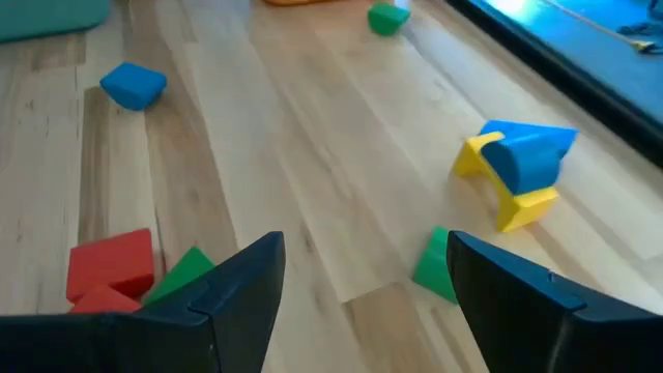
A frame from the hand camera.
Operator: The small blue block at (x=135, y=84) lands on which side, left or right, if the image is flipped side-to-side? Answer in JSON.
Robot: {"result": "right"}
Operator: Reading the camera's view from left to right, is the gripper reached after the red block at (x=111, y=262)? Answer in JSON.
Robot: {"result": "yes"}
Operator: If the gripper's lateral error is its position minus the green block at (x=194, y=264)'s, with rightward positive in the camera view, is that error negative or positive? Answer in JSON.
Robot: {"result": "positive"}
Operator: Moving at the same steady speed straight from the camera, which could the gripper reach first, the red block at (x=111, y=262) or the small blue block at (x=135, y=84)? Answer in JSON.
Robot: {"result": "the red block"}
